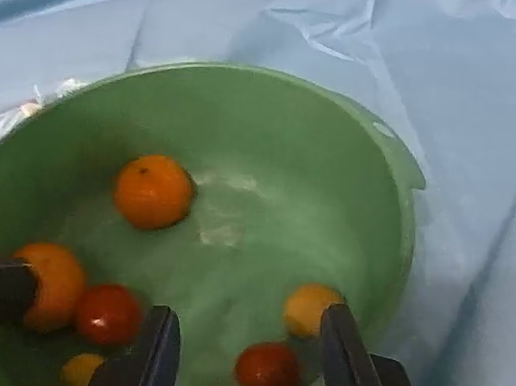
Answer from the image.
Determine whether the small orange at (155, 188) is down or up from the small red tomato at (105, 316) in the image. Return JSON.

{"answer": "up"}

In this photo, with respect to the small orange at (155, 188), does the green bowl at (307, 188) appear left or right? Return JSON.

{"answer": "right"}

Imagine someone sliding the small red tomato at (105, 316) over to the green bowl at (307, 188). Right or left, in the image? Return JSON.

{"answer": "right"}

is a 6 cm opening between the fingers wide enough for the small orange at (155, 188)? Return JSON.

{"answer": true}

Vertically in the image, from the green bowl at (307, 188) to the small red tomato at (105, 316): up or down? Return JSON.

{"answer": "down"}

